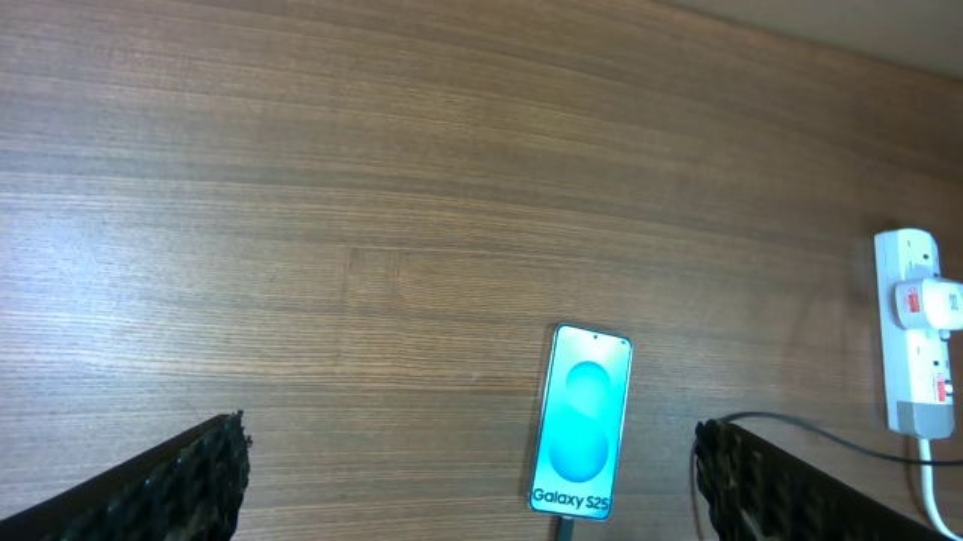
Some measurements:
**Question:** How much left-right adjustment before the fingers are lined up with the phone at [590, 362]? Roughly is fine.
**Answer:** 9 cm to the right

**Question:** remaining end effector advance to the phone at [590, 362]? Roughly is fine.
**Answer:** 26 cm

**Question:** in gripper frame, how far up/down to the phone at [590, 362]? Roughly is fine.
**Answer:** 17 cm down

